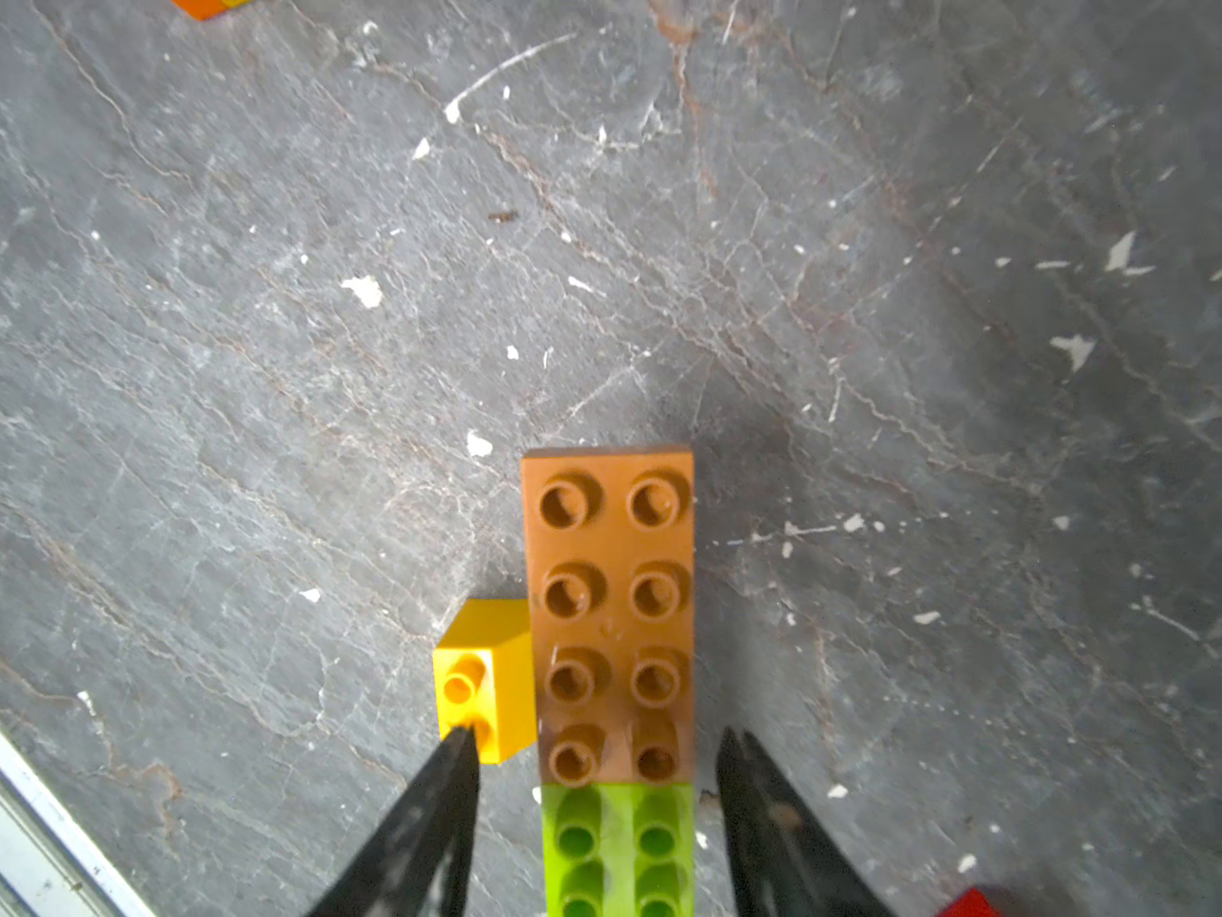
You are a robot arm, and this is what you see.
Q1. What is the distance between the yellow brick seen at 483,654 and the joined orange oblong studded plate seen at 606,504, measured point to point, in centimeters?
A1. 6.5 centimeters.

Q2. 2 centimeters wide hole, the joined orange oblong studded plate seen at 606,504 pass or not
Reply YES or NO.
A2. NO.

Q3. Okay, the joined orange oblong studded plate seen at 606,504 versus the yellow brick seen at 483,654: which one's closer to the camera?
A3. The joined orange oblong studded plate.

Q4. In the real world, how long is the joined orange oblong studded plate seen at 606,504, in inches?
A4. 2.4 inches.

